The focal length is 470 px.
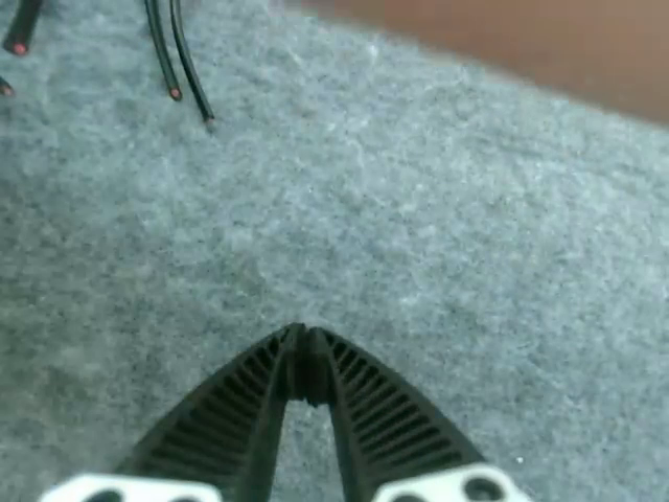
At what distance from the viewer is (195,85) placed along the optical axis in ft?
0.522

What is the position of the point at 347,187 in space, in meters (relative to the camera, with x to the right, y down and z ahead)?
(0.000, -0.022, 0.162)

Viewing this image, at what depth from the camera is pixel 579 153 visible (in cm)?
18.7

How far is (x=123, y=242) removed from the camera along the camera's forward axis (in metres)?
0.144

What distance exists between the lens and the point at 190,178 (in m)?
0.153

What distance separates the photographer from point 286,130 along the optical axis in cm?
16.3

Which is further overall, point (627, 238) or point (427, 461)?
point (627, 238)

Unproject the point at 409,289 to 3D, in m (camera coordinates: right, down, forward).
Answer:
(0.021, 0.013, 0.159)

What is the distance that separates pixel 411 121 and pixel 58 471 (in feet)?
0.511

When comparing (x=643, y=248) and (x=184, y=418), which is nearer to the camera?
(x=184, y=418)

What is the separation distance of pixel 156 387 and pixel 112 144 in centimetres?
7.7

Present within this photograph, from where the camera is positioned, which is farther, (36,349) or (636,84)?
(636,84)

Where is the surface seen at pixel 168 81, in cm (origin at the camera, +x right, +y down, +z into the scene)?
(-5.9, -5.7, 15.8)

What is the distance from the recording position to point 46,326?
135 millimetres

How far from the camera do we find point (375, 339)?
0.153 m

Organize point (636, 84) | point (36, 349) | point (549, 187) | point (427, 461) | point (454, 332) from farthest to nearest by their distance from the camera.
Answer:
point (636, 84) > point (549, 187) > point (454, 332) > point (36, 349) > point (427, 461)

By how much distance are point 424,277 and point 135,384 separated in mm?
96

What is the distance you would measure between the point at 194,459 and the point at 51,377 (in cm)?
7.7

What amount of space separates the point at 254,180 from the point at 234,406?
0.083 metres

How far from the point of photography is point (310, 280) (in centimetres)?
15.3

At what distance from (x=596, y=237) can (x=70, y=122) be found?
0.187 metres

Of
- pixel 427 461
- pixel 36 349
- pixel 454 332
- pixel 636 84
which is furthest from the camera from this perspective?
pixel 636 84

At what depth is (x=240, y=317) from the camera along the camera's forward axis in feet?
0.480
